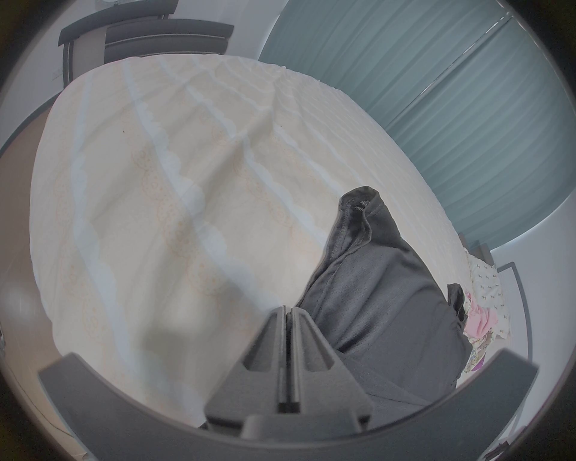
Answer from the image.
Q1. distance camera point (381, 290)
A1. Around 0.14 meters

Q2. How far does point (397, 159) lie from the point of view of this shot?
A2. Around 0.54 meters

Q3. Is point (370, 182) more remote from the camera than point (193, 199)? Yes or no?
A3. Yes

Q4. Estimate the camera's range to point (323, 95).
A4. Around 0.47 meters

